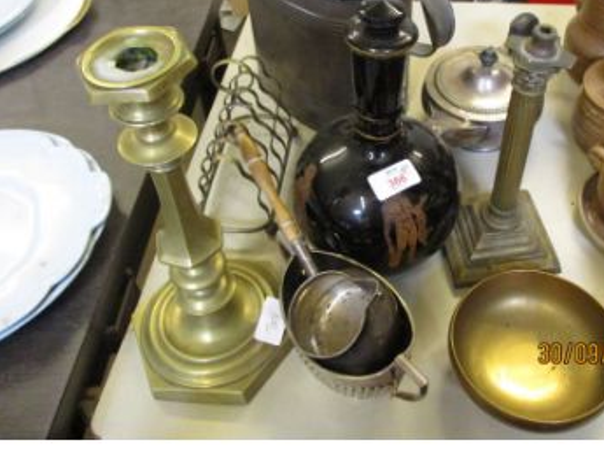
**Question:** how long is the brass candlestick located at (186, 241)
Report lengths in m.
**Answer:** 0.254 m

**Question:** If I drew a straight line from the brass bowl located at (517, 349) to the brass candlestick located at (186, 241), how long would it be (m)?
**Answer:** 0.241 m

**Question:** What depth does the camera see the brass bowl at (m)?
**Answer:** 0.636 m

